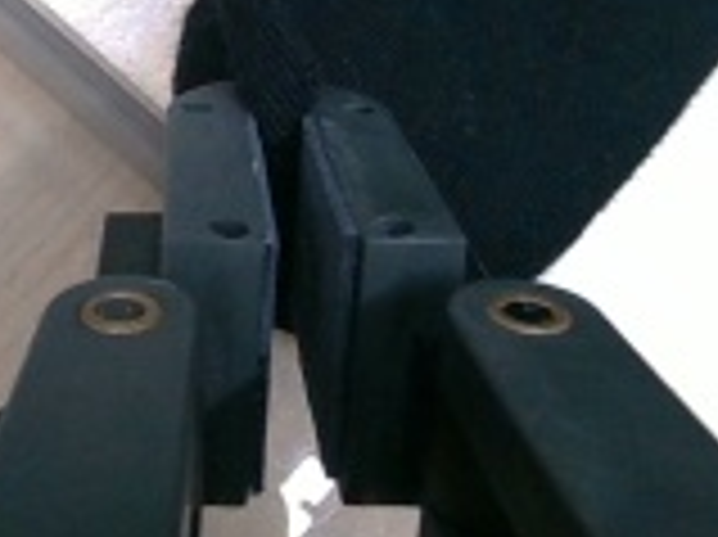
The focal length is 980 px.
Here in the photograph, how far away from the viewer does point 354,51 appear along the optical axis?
0.399ft

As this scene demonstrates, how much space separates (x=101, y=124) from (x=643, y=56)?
0.073 meters

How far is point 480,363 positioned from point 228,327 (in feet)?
0.070

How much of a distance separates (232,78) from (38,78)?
26 millimetres

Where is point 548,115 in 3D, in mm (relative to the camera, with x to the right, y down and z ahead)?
(24, -20, 131)

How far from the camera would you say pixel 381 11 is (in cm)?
12.4

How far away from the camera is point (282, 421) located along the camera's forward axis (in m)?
0.116

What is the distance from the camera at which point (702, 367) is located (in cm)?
14.4

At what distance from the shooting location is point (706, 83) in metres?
0.148

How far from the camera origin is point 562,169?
0.130 m

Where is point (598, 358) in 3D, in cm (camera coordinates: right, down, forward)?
(1.6, 0.6, 7.3)

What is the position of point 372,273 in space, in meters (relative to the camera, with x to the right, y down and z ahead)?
(0.001, 0.000, 0.081)

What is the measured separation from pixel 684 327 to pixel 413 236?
2.96 inches

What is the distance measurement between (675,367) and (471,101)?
0.155ft

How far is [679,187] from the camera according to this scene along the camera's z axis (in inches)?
5.76

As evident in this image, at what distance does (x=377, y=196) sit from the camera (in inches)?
3.40

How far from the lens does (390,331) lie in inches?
3.25
